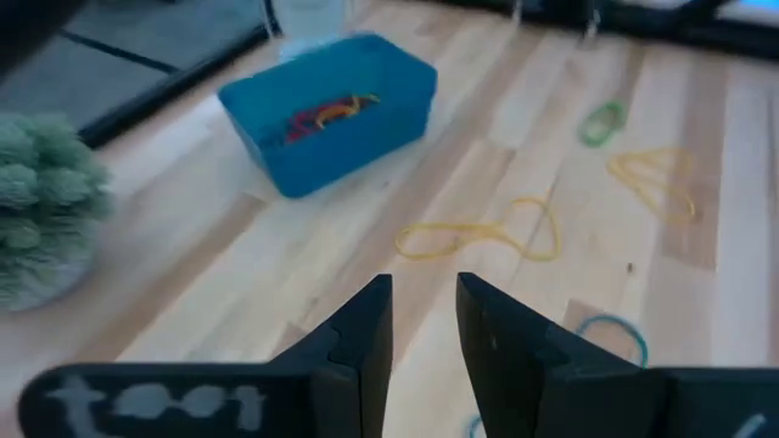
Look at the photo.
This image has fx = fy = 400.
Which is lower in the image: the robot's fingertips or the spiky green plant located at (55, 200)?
the robot's fingertips
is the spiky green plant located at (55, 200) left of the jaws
yes
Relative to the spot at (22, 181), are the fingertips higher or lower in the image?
lower
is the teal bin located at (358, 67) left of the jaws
yes
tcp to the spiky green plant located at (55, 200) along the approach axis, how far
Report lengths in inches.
approximately 5.5 in
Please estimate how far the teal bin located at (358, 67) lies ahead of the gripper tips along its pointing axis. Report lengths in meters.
approximately 0.378 m
